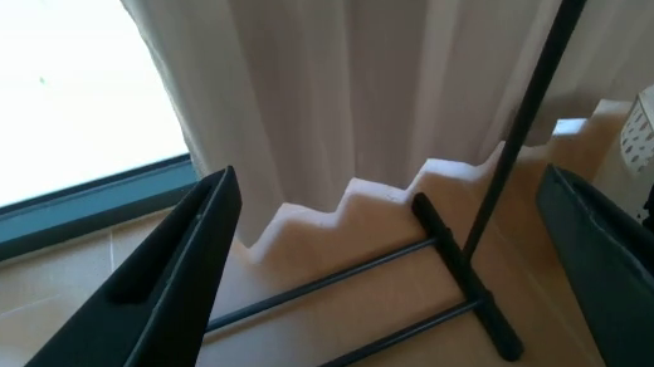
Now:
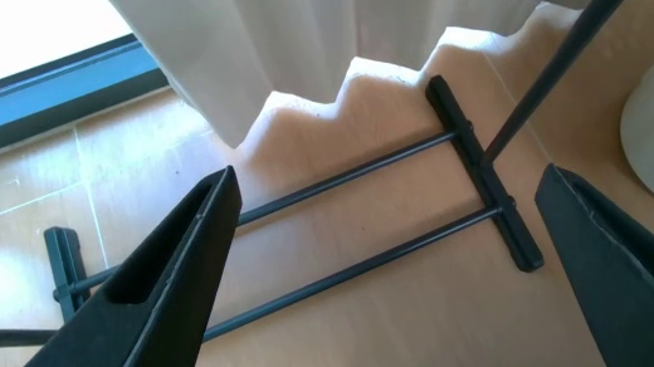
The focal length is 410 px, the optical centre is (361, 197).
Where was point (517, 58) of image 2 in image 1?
[486, 183]
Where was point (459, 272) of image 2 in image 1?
[448, 360]
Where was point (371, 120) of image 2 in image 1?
[366, 228]
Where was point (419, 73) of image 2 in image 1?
[405, 192]
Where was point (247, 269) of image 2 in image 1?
[250, 358]
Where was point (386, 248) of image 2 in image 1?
[380, 338]
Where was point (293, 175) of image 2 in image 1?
[297, 273]
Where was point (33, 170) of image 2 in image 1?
[67, 268]
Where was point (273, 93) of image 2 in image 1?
[284, 204]
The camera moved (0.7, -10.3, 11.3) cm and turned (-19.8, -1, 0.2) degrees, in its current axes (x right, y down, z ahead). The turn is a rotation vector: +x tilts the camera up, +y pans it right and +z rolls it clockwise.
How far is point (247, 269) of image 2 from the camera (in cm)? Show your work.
Same point in image 1: (250, 358)
Lens distortion: small
Without the rotation = (250, 358) rotated by (19.8, 1, -0.2) degrees = (265, 209)
Disparity in y = 209 - 269 = -60 px
Pixels from centre = 209 - 197 = 12 px
Depth = (focal length × move down - pixels from centre × move ahead) / disparity = (410 × (-10.3) - 12 × 11.3) / (-60) = (-4223 - 135.6) / (-60) = -4358.6 / (-60) = 72.6 cm
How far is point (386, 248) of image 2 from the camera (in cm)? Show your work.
Same point in image 1: (380, 338)
Lens distortion: small
Without the rotation = (380, 338) rotated by (19.8, 1, -0.2) degrees = (386, 191)
Disparity in y = 191 - 248 = -57 px
Pixels from centre = 191 - 197 = -6 px
Depth = (focal length × move down - pixels from centre × move ahead) / disparity = (410 × (-10.3) - (-6) × 11.3) / (-57) = (-4223 - (-67.8)) / (-57) = -4155.2 / (-57) = 72.9 cm
